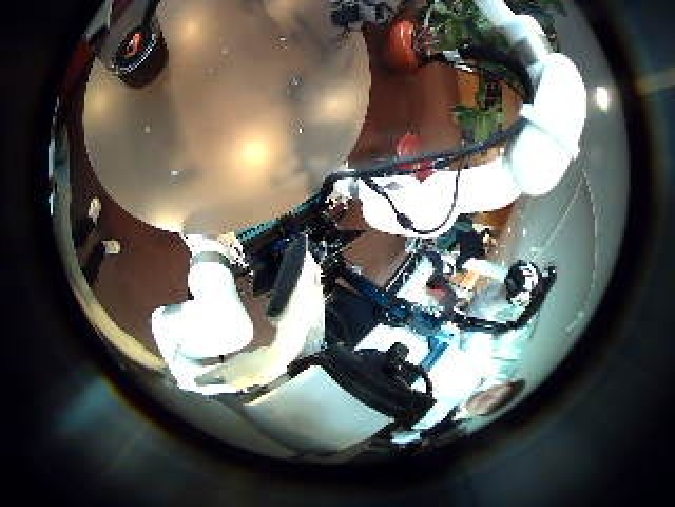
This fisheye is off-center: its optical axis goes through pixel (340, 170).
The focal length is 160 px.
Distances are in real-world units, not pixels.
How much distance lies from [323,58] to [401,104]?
1.967 m

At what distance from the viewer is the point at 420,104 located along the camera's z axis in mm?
2439

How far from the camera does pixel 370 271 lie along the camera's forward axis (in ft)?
7.123

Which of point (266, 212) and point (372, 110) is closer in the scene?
point (266, 212)

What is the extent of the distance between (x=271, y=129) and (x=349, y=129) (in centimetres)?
25.1

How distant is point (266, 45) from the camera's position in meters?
0.305

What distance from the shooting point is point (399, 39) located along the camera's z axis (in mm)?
1285

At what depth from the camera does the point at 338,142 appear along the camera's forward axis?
0.490 m

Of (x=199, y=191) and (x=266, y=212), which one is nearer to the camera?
(x=199, y=191)

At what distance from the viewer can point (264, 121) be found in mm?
342

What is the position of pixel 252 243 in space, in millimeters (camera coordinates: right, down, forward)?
(-273, 225, 430)

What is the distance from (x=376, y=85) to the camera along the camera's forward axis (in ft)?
5.480

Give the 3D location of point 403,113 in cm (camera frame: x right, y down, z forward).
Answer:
(90.7, -83.2, 210.0)

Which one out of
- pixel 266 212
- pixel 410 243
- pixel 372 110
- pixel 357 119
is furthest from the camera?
pixel 410 243

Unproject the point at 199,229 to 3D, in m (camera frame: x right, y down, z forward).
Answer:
(-0.316, 0.129, 0.269)

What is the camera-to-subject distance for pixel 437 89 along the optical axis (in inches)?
116.87

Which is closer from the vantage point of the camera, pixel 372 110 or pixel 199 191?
pixel 199 191

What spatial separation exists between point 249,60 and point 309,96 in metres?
0.178

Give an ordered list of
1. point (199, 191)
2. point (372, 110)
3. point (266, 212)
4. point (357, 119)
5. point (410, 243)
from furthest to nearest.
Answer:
point (410, 243)
point (372, 110)
point (357, 119)
point (266, 212)
point (199, 191)

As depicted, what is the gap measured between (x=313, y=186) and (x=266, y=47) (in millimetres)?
393

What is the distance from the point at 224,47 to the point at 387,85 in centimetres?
193.0

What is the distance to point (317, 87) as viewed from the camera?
0.416 m

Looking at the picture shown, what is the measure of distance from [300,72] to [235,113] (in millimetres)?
200
